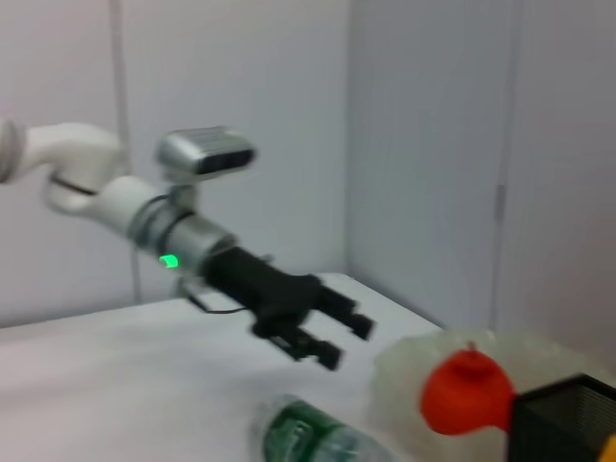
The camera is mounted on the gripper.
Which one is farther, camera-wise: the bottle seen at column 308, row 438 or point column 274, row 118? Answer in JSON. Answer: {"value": "point column 274, row 118"}
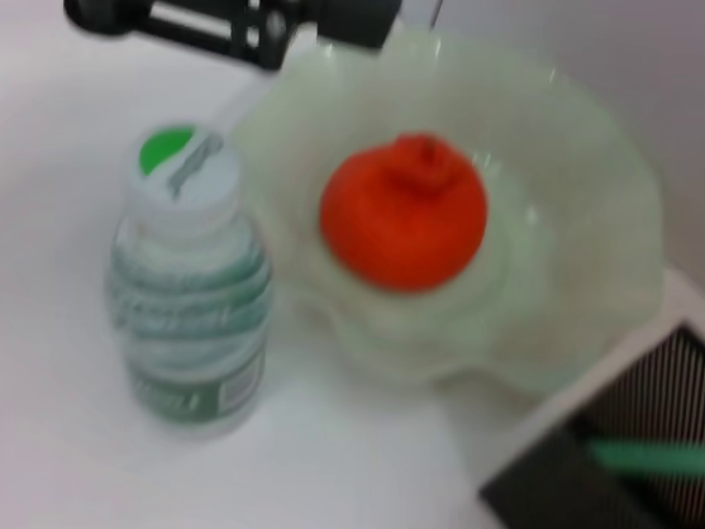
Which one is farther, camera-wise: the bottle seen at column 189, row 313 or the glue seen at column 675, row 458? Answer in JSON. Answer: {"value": "glue"}
